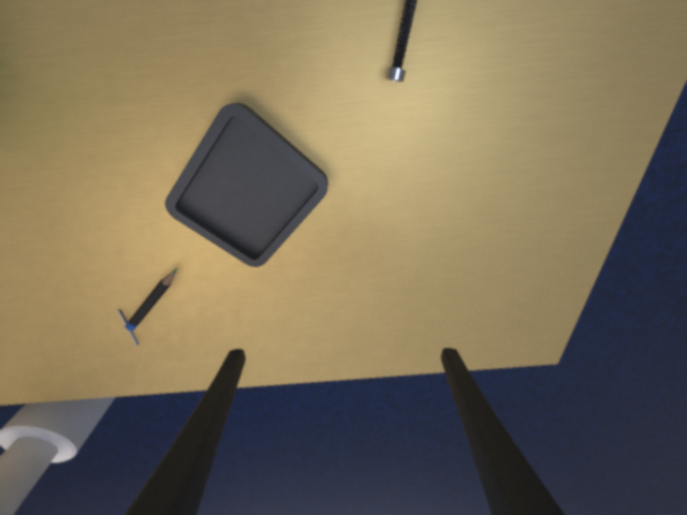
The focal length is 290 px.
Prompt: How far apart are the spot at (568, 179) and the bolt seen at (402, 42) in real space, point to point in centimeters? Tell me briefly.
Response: Close to 17.0 cm.

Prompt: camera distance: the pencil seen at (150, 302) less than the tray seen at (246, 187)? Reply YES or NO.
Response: NO.

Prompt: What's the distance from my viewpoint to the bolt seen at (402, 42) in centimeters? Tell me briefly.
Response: 17.7 cm from the camera.

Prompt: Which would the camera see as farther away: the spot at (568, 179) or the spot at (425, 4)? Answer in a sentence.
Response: I think the spot at (568, 179).

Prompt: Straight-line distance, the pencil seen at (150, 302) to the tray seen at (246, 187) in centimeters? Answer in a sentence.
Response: My estimate is 15.2 cm.

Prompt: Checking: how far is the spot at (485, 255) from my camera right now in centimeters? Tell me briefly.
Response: Close to 26.9 cm.

